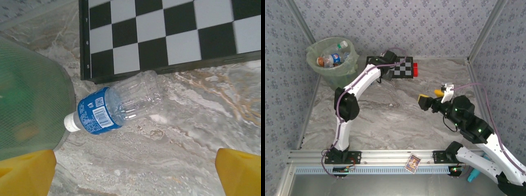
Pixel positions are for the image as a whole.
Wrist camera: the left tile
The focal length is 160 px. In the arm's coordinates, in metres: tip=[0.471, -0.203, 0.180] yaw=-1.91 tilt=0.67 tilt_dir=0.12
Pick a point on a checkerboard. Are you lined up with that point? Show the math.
Checkerboard: pixel (163, 33)
Going straight down, the gripper lands at: (169, 135)
Error right in the image ~ 0.003 m
Error up in the image ~ 0.139 m
Image right, in the arm's axes = (cos(yaw), sin(yaw)) = (cos(-1.91), sin(-1.91)) = (-0.333, -0.943)
Image up, in the arm's axes = (-sin(yaw), cos(yaw)) = (0.943, -0.333)
Move = error right * image right + error up * image up = 0.003 * (-0.333, -0.943) + 0.139 * (0.943, -0.333) = (0.130, -0.049) m
New position = tip + move = (0.471, -0.203) + (0.130, -0.049) = (0.601, -0.252) m
Length of the move = sqrt(0.130**2 + (-0.049)**2) = 0.139 m
Lined up (within 0.02 m)? 0.139 >= 0.02, so no
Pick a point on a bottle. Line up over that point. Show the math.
Bottle: pixel (118, 107)
Going straight down, the gripper lands at: (169, 135)
Error right in the image ~ -0.055 m
Error up in the image ~ 0.040 m
Image right, in the arm's axes = (cos(yaw), sin(yaw)) = (cos(-1.91), sin(-1.91)) = (-0.333, -0.943)
Image up, in the arm's axes = (-sin(yaw), cos(yaw)) = (0.943, -0.333)
Move = error right * image right + error up * image up = -0.055 * (-0.333, -0.943) + 0.040 * (0.943, -0.333) = (0.056, 0.039) m
New position = tip + move = (0.471, -0.203) + (0.056, 0.039) = (0.527, -0.164) m
Length of the move = sqrt(0.056**2 + 0.039**2) = 0.068 m
Lined up already (within 0.02 m)? 0.068 >= 0.02, so no
